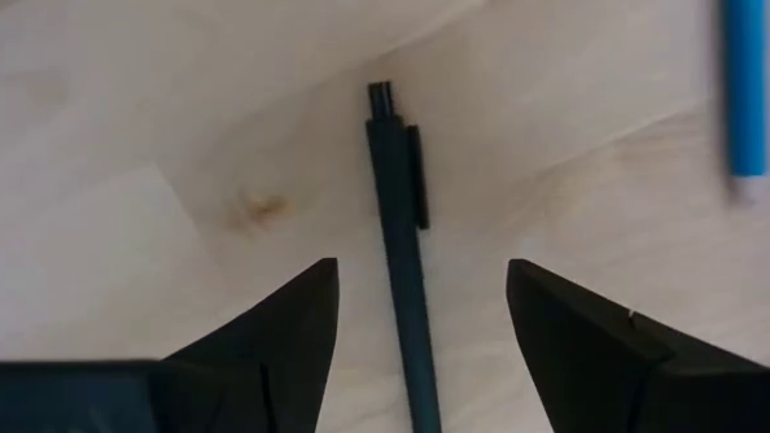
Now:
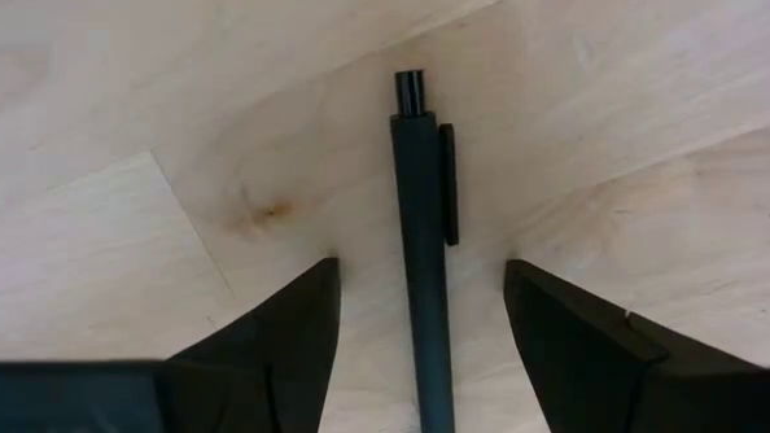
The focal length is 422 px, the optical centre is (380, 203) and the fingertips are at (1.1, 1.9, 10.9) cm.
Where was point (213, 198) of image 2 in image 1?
[213, 201]
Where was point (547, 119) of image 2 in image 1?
[497, 116]
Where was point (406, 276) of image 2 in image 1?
[387, 262]
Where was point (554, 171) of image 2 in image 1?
[505, 158]
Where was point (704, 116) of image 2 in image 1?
[623, 109]
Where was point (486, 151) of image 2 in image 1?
[448, 144]
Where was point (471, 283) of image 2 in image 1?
[443, 262]
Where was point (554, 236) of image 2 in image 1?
[510, 217]
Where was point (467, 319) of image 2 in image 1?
[442, 296]
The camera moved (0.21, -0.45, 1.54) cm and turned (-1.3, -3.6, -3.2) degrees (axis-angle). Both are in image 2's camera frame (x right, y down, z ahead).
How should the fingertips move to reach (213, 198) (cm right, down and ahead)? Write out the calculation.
Same point in image 1: (213, 201)
Lens distortion: small
Without the rotation = (213, 201) rotated by (1.3, 3.6, 3.2) degrees = (243, 183)
Shift in x = 243 - 213 = 30 px
Pixels from centre = 243 - 380 = -137 px
Depth = (focal length * move right - pixels from centre * move ahead) / shift = (422 * 0.21 - (-137) * 1.54) / 30 = (88.62 - (-210.98)) / 30 = 299.6 / 30 = 10.0 cm
Right of the camera = (x - centre x) * depth / focal length = (213 - 380) * 10.0 / 422 = -4.0 cm
Down from the camera = (y - centre y) * depth / focal length = (198 - 203) * 10.0 / 422 = -0.1 cm
From the fingertips = (right, down, depth) - fingertips = (-4.0, -0.1, 10.0) - (1.1, 1.9, 10.9) = (-5.1, -2.0, -0.9) cm
Would the fingertips close on that exact spot? no
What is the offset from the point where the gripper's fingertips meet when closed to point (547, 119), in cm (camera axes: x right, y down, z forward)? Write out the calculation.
Same point in image 1: (497, 116)
Lens distortion: small
Without the rotation = (497, 116) rotated by (1.3, 3.6, 3.2) degrees = (532, 112)
Shift in x = 532 - 547 = -15 px
Pixels from centre = 532 - 380 = 152 px
Depth = (focal length * move right - pixels from centre * move ahead) / shift = (422 * 0.21 - 152 * 1.54) / (-15) = (88.62 - 234.08) / (-15) = -145.46 / (-15) = 9.7 cm
Right of the camera = (x - centre x) * depth / focal length = (547 - 380) * 9.7 / 422 = 3.8 cm
Down from the camera = (y - centre y) * depth / focal length = (119 - 203) * 9.7 / 422 = -1.9 cm
From the fingertips = (right, down, depth) - fingertips = (3.8, -1.9, 9.7) - (1.1, 1.9, 10.9) = (2.7, -3.8, -1.2) cm
Would the fingertips close on that exact spot? no
